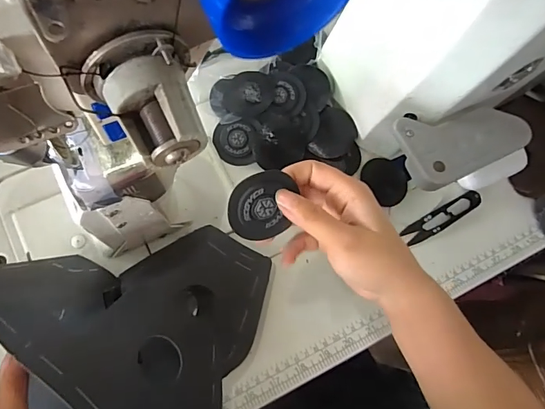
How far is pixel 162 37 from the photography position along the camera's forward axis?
0.342 ft

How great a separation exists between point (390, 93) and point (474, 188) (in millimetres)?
156

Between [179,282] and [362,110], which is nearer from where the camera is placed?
[179,282]

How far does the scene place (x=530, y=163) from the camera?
0.456 meters

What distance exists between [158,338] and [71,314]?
0.211 feet

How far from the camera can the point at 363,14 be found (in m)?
0.349

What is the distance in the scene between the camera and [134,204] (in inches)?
10.59

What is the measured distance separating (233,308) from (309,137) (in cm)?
18.8

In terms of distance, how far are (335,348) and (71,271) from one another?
24.2cm

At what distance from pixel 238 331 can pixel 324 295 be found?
0.092m

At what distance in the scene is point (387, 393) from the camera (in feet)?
1.428

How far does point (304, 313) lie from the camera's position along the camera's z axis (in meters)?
0.400

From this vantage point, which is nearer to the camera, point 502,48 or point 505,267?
point 502,48

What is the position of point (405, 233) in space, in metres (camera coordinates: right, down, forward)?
(0.138, 0.031, 0.434)

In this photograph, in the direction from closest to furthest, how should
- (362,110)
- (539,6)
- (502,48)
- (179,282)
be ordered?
(539,6)
(502,48)
(179,282)
(362,110)

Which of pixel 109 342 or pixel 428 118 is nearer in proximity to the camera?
pixel 109 342

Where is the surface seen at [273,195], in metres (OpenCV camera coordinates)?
(0.001, -0.006, 0.285)

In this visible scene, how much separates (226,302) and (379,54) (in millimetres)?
252

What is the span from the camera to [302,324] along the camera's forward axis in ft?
1.299

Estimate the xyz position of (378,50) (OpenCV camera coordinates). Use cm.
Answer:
(9.0, -13.1, 35.4)

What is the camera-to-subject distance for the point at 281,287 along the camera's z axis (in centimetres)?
40.7

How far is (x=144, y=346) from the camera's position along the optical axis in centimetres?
29.9

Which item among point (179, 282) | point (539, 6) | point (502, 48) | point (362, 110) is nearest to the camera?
point (539, 6)
